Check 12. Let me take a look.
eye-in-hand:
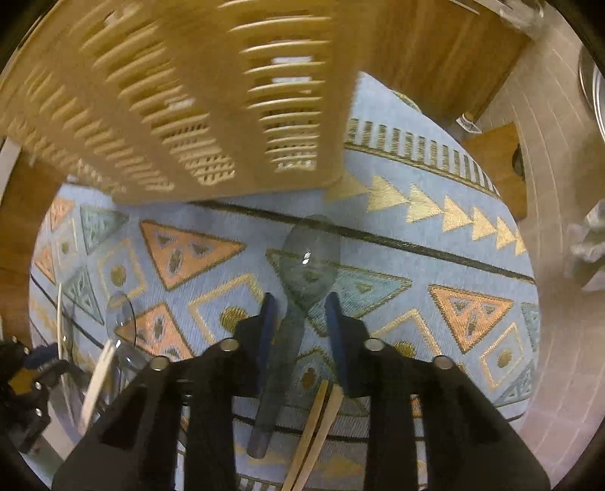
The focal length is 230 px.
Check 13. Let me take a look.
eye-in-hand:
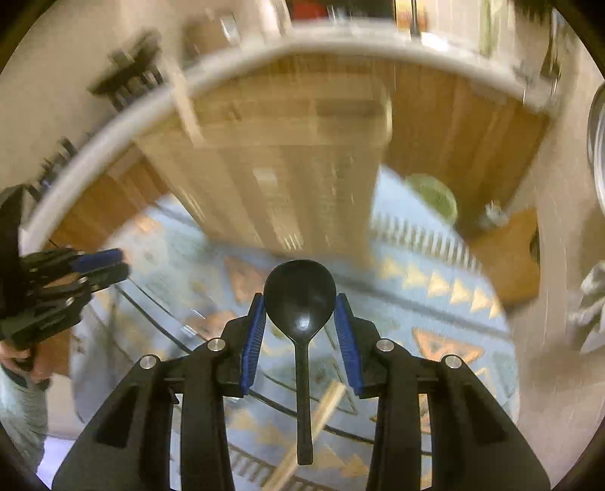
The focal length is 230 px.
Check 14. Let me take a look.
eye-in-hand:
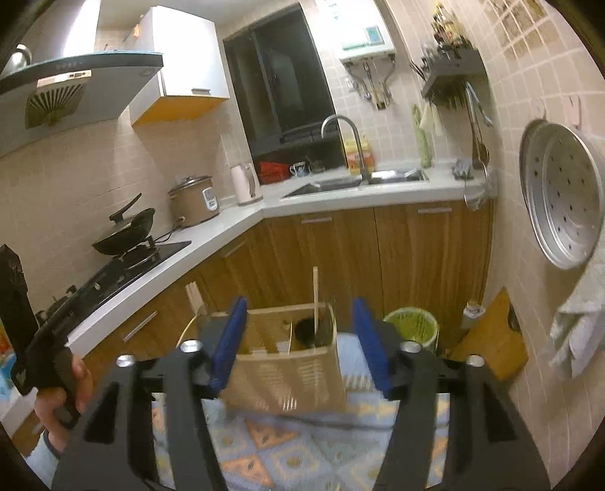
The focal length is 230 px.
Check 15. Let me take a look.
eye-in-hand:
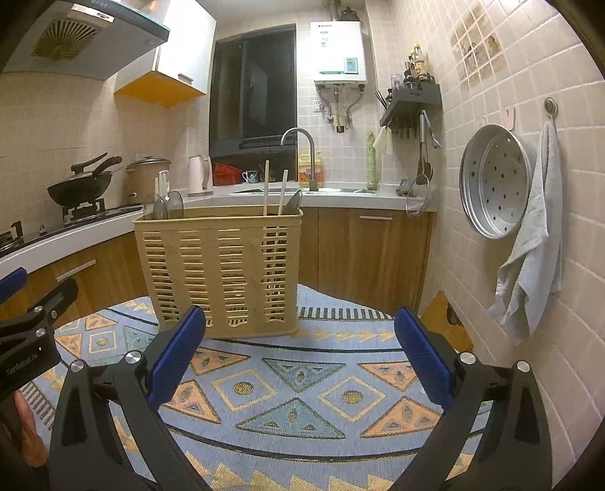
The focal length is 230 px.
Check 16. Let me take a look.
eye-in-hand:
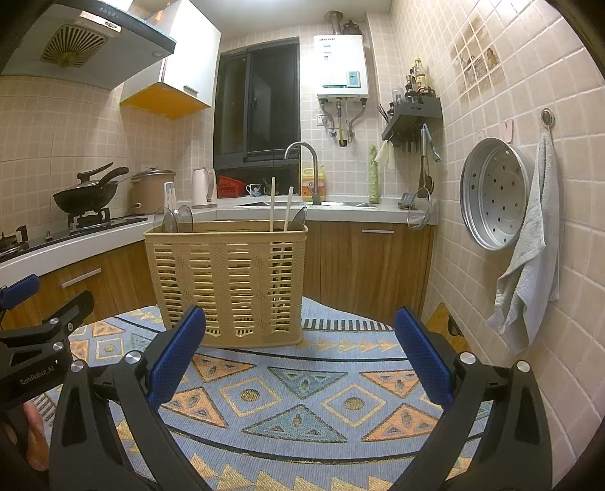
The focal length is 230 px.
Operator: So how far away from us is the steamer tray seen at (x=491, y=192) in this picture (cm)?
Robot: 45.7 cm
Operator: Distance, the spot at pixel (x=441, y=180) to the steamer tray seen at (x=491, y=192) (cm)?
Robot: 39.8 cm
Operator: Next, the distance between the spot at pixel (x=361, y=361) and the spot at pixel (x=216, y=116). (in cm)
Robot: 200.6 cm
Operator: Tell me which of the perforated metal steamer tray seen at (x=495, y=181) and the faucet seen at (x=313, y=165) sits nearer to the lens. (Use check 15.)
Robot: the perforated metal steamer tray
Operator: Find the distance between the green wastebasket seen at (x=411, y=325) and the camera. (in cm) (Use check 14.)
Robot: 99.8 cm
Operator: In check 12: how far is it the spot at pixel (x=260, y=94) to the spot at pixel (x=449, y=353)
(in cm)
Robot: 16.7 cm
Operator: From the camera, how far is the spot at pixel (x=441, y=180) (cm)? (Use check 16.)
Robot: 82.5 cm
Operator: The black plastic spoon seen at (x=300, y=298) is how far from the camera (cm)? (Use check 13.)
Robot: 11.8 cm
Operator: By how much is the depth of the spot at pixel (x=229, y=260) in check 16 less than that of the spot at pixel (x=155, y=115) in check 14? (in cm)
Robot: 72.0 cm
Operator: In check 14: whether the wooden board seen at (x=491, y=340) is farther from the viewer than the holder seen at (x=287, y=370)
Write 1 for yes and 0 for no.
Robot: 1
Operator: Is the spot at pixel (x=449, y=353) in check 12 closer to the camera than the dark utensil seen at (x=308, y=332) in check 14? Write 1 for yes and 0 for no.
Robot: 1
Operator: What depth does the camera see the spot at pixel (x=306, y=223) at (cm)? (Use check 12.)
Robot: 13.3 cm
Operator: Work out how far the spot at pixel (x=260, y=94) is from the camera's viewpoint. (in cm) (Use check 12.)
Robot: 6.2 cm
